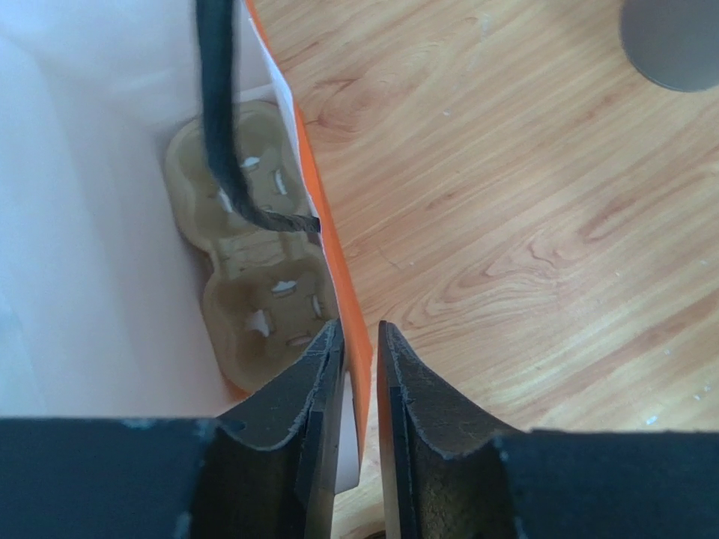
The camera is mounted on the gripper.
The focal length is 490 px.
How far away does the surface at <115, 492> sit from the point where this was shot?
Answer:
around 3.0 cm
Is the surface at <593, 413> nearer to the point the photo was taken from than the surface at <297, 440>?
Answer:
nope
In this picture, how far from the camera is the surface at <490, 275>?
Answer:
around 38.4 cm
